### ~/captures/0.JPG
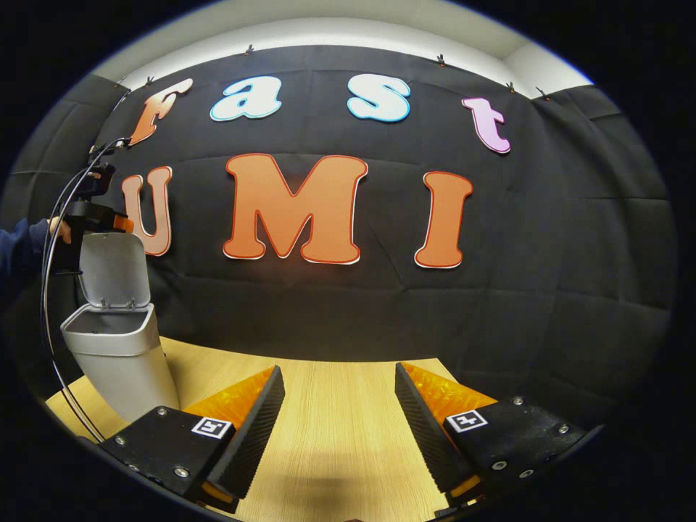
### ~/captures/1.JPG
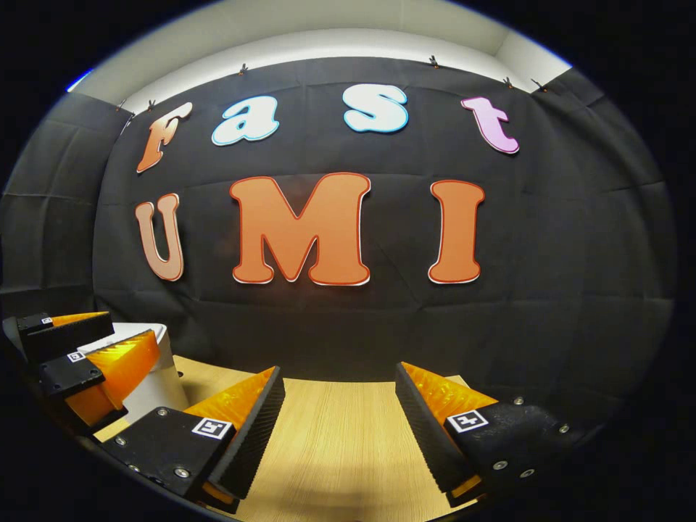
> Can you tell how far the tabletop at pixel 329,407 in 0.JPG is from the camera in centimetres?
roughly 45.5 cm
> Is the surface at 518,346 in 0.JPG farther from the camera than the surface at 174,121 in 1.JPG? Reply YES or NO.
YES
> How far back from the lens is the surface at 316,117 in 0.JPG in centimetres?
roughly 50.0 cm
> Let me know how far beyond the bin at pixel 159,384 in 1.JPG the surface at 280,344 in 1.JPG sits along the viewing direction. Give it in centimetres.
roughly 31.8 cm
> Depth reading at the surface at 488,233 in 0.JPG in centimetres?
roughly 60.1 cm
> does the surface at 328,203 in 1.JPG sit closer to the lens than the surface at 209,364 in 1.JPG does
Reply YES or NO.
YES
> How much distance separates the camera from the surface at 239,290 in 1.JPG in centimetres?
roughly 56.4 cm
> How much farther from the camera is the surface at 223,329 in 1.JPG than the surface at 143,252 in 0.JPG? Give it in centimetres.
23.7 cm
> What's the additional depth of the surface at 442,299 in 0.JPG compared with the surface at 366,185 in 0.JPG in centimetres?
roughly 9.2 cm
